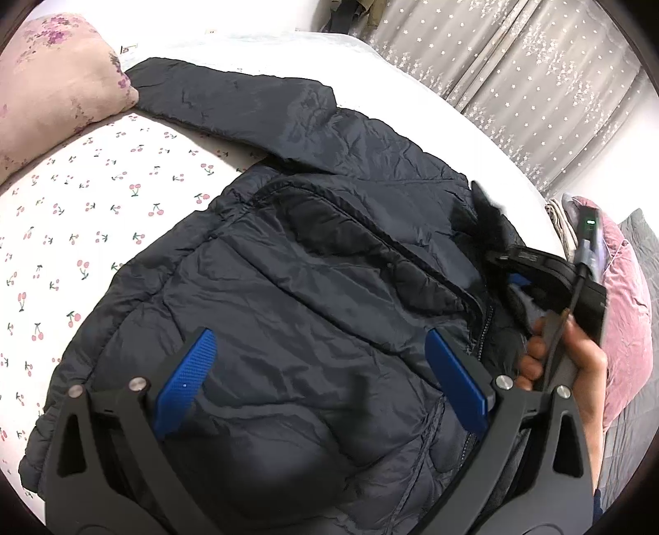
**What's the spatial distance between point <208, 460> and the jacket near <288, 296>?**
0.113 metres

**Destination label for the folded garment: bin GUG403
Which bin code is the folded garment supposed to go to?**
GUG403

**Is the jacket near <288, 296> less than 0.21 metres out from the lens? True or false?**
true

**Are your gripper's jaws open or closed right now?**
My gripper is open, with a wide gap between its blue pads.

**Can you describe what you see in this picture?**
A black quilted jacket is spread out on a bed with patterned bedding and pillows, with your gripper jaws in the foreground and a person's hand holding a dark device on the right.

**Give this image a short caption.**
Black puffer jacket on a bed

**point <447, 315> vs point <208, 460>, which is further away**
point <447, 315>

